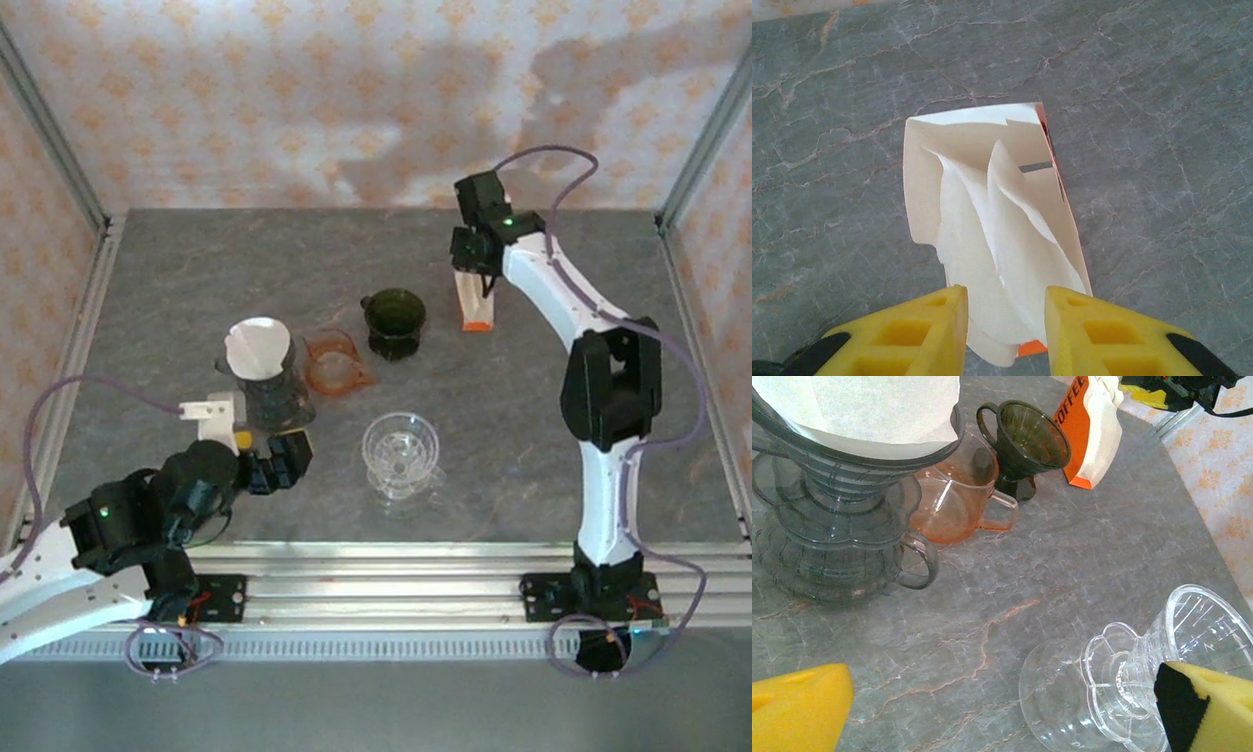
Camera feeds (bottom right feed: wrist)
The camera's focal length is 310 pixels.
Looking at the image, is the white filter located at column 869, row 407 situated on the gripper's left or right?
Left.
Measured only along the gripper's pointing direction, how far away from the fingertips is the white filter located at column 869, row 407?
6.6 cm.
